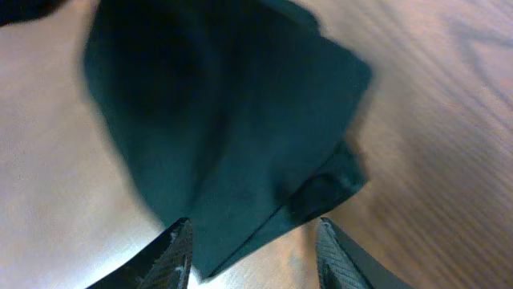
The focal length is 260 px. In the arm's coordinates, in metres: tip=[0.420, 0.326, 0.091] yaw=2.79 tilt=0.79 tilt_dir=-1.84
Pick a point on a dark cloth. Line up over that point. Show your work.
Dark cloth: at (227, 91)
Where the gripper would land: (264, 240)
Gap right in the image: about -0.030 m
Gap up in the image: about 0.118 m
Image right, in the arm's axes = (cos(yaw), sin(yaw)) = (cos(2.79), sin(2.79)) = (-0.939, 0.344)
Image up, in the arm's axes = (-sin(yaw), cos(yaw)) = (-0.344, -0.939)
Move = gap right * image right + gap up * image up = -0.030 * (-0.939, 0.344) + 0.118 * (-0.344, -0.939) = (-0.012, -0.121) m
Goal = tip + move = (0.420, 0.326) + (-0.012, -0.121) = (0.408, 0.205) m
Length of the move = sqrt((-0.012)^2 + (-0.121)^2) = 0.122 m
Lined up before moving (within 0.02 m)? 0.122 >= 0.02, so no
